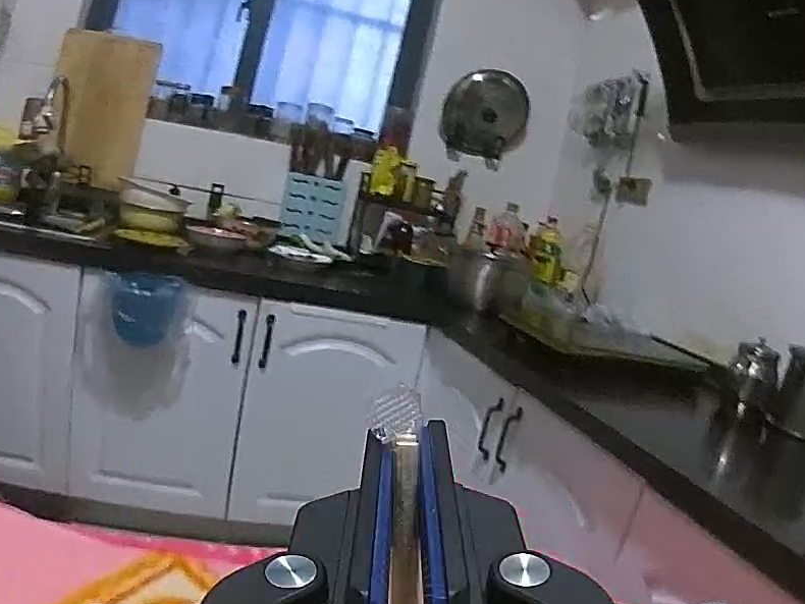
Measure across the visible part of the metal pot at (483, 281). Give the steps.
Actual size ≈ 20.1 cm
Edges: (447, 281), (527, 281)
Apparent size = 527 - 447 = 80 px
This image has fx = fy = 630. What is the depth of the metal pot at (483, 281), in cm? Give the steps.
Depth = focal length · actual size / apparent size = 630 · 20.1 / 80 = 158.3 cm
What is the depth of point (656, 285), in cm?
154.2
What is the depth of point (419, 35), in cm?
198.1
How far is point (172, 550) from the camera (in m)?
0.593
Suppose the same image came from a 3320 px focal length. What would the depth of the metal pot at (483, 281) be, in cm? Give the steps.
Depth = focal length · actual size / apparent size = 3320 · 20.1 / 80 = 834.1 cm
